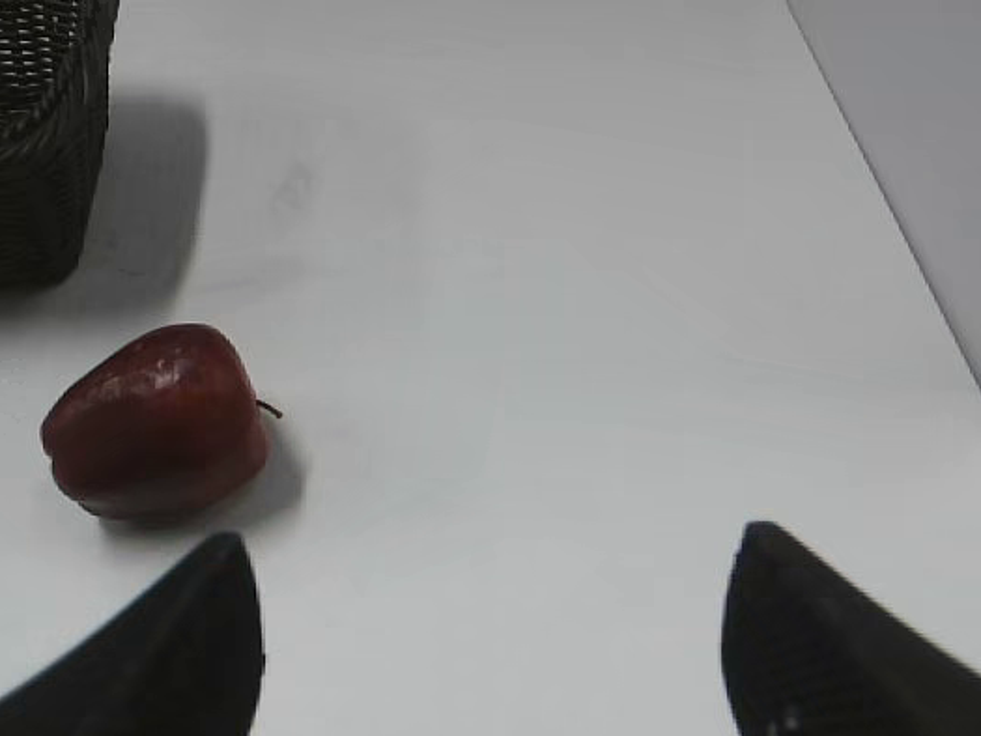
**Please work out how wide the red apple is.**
3.1 inches.

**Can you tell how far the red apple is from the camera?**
13.0 inches.

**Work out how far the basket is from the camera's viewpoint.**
19.4 inches.

